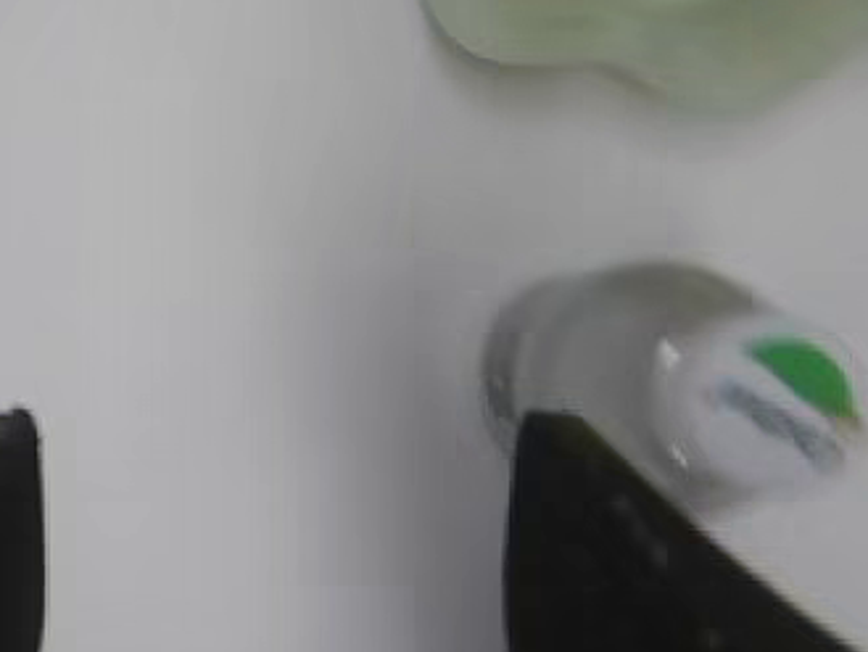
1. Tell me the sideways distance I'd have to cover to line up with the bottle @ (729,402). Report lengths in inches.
Around 3.1 in to the right.
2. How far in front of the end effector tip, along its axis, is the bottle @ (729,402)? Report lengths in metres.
Something like 0.091 m.
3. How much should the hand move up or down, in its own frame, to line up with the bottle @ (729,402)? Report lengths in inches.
Move 1.6 in down.
